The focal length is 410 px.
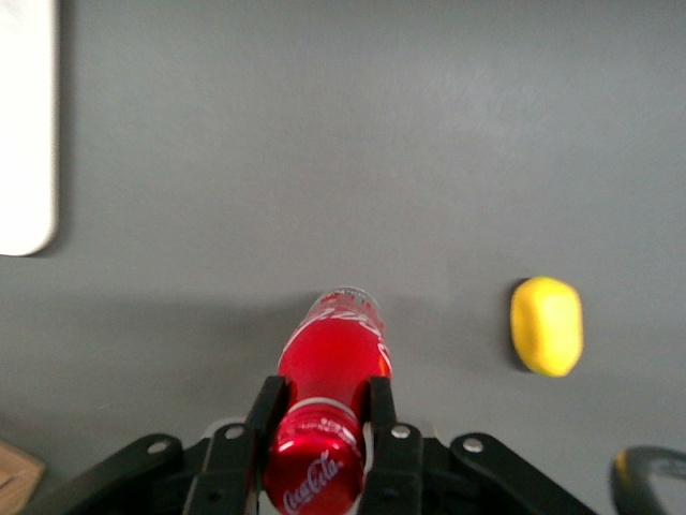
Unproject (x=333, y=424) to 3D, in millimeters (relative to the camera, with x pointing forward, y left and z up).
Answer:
(112, 4, -45)

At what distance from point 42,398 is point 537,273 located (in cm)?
45.0

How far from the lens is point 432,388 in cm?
36.2

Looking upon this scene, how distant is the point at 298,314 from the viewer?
356mm

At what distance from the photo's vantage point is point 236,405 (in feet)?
1.199

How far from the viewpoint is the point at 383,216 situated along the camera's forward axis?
34.6cm

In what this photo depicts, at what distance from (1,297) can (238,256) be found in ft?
0.698

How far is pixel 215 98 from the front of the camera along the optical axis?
1.104 ft

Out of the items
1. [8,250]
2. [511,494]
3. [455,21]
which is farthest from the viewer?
[8,250]

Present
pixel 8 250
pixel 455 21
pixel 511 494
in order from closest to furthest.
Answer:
pixel 511 494
pixel 455 21
pixel 8 250

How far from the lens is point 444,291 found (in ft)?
1.156

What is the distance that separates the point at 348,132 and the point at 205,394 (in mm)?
259

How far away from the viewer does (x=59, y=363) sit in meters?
0.363

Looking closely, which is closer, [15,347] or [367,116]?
[367,116]

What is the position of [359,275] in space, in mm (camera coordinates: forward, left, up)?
(352, -10, -14)

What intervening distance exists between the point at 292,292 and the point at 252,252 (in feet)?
0.156

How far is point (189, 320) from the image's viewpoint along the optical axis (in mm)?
358

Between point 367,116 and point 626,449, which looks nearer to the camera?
point 367,116

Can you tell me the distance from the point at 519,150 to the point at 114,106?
33.6 cm

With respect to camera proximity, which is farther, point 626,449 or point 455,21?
point 626,449

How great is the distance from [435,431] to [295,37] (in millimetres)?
355

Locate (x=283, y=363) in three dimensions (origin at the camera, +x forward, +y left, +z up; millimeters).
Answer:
(166, 26, -42)

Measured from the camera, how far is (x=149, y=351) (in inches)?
14.22
